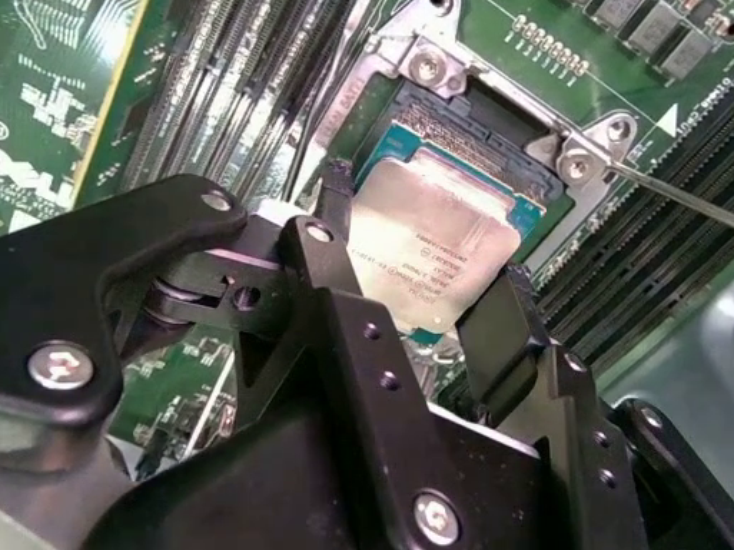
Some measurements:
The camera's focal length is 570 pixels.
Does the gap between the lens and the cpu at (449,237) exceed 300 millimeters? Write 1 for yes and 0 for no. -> 0
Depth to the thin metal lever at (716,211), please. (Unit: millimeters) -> 115 millimeters
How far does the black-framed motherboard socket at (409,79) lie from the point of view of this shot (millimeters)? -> 137 millimeters
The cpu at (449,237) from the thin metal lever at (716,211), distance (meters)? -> 0.058 meters
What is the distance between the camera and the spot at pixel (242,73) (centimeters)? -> 13.9 centimeters
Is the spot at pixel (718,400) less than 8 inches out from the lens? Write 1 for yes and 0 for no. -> 1
